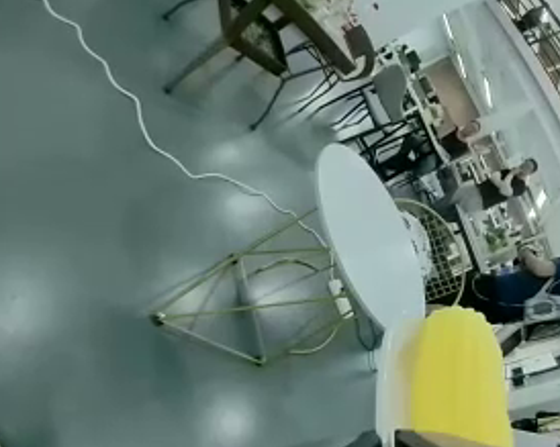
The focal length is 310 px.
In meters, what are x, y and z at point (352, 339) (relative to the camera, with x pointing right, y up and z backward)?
(0.385, -0.652, -1.622)

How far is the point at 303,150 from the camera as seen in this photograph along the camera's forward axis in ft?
7.189

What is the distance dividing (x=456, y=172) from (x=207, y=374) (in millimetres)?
4805

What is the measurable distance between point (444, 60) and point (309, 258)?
6.188 m

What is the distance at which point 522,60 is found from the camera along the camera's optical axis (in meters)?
4.147

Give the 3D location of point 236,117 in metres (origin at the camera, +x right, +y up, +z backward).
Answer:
(-0.245, 0.563, -1.716)

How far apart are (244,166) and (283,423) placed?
117.0 centimetres

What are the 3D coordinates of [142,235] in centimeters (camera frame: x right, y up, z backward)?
(-44.1, -2.9, -101.9)

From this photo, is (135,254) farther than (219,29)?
No

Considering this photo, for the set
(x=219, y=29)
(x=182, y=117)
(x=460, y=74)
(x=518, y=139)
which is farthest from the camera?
(x=460, y=74)

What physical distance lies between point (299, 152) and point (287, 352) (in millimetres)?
1345

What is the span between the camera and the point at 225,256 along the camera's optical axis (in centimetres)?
124.1

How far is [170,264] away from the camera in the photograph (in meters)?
1.048

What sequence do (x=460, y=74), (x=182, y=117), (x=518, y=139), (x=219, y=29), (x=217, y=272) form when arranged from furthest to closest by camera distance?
(x=460, y=74), (x=518, y=139), (x=219, y=29), (x=182, y=117), (x=217, y=272)

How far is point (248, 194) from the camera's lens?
4.991 feet

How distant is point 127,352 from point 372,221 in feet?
2.423

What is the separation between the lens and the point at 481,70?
195.25 inches

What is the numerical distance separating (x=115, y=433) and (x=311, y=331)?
0.925 meters

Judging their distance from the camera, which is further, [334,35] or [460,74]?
[460,74]

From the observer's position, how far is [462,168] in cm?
465.4

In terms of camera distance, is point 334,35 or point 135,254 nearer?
point 135,254

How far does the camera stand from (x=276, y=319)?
1272 millimetres

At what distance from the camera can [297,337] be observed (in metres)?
1.303
